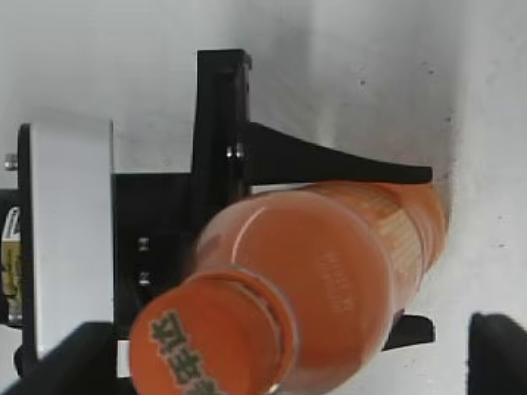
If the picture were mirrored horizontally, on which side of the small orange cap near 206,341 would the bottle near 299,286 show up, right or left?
left
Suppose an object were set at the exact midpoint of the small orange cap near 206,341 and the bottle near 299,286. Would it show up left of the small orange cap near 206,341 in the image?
no
